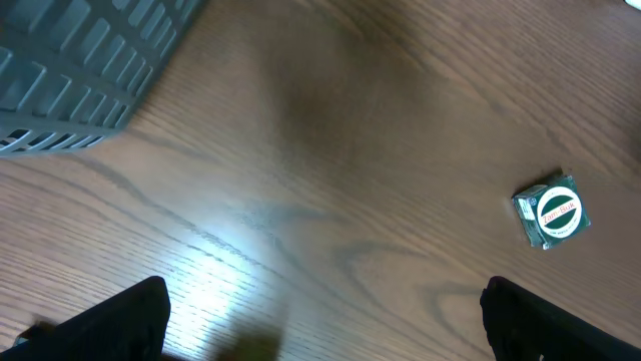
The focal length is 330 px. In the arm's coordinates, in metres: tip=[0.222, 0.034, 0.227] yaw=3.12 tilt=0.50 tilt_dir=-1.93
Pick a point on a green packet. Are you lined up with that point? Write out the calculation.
Green packet: pixel (548, 205)
Spot straight below the gripper: (280, 216)
Offset right in the image ≈ 0.287 m
Offset up in the image ≈ 0.012 m
Image right, in the arm's axes = (cos(yaw), sin(yaw)) = (cos(3.12), sin(3.12)) = (-1.000, 0.022)
Image up, in the arm's axes = (-sin(yaw), cos(yaw)) = (-0.022, -1.000)
Move = offset right × image right + offset up × image up = 0.287 × (-1.000, 0.022) + 0.012 × (-0.022, -1.000) = (-0.287, -0.006) m
New position = tip + move = (0.222, 0.034) + (-0.287, -0.006) = (-0.065, 0.028) m
Distance to move = √((-0.287)² + (-0.006)²) = 0.287 m
Lined up (within 0.02 m)? 0.287 ≥ 0.02, so no
